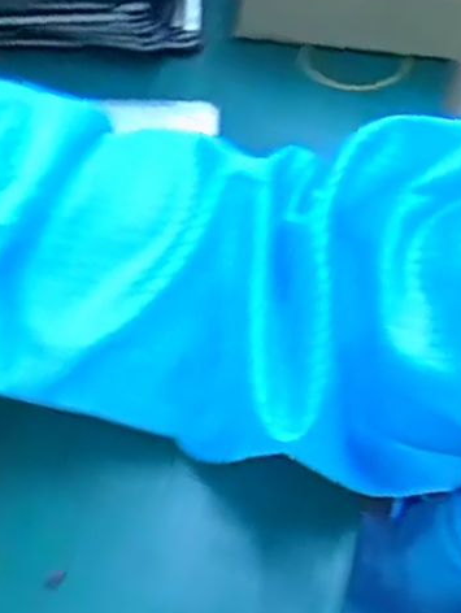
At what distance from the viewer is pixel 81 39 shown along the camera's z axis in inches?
19.68

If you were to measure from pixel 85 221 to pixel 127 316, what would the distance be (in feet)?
0.130

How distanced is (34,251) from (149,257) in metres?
0.046

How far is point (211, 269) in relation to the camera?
0.332 metres

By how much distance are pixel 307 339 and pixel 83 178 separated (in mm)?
104

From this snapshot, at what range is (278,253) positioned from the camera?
0.330 metres

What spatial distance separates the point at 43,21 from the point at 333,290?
0.283 metres

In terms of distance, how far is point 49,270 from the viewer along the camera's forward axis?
311 millimetres

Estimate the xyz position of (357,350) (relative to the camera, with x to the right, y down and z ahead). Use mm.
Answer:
(45, 15, 312)

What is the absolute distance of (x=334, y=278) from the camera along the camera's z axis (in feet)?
1.040

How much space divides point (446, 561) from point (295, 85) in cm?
28.1

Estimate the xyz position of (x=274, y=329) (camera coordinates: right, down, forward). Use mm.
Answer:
(17, 8, 333)

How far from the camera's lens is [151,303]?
320mm

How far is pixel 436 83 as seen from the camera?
53.1 cm

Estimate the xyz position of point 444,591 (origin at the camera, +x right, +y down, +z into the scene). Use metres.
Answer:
(0.099, 0.132, 0.423)

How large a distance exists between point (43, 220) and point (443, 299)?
0.144m

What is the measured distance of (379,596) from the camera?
515mm

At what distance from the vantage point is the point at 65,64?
0.515 metres
